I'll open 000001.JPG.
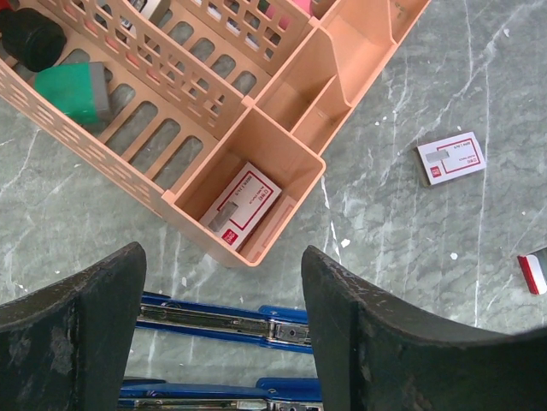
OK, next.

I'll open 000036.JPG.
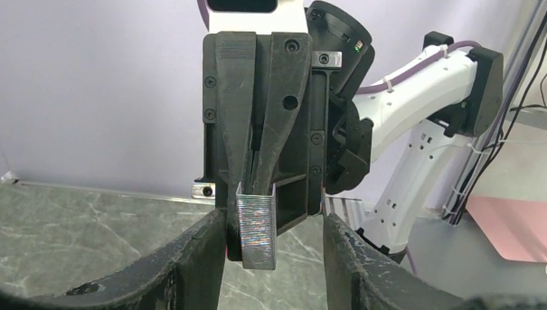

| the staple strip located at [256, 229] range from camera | 14.7 cm |
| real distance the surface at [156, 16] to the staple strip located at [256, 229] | 65.8 cm |
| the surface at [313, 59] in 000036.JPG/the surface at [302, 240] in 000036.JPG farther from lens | The surface at [302, 240] in 000036.JPG |
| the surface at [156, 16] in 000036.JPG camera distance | 71.1 cm |
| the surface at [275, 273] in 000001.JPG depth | 31.2 cm |
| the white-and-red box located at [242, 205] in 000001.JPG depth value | 29.7 cm |
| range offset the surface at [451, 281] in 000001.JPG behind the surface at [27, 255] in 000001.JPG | 10.1 cm |
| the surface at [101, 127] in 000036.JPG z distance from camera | 82.9 cm |
